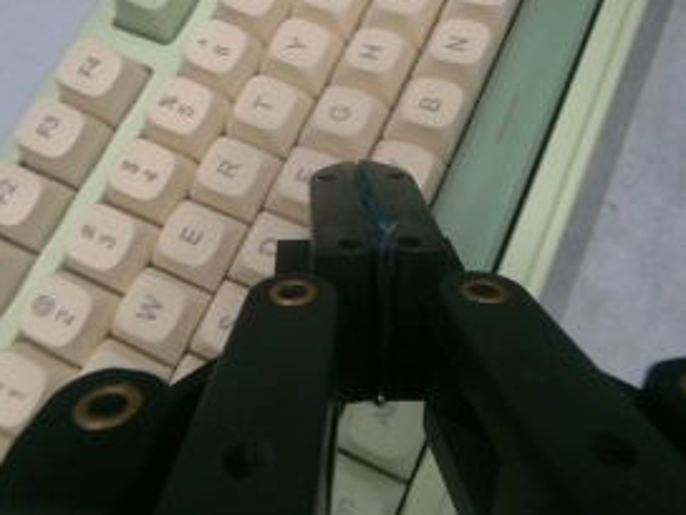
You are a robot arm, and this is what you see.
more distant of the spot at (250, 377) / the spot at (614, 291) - The spot at (614, 291).
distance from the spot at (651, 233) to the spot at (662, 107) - 1.5in.
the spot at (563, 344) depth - 2.7in.
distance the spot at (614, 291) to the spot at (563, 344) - 3.3in.
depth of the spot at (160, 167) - 5.1in.
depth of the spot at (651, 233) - 5.6in.
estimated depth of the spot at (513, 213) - 5.1in.
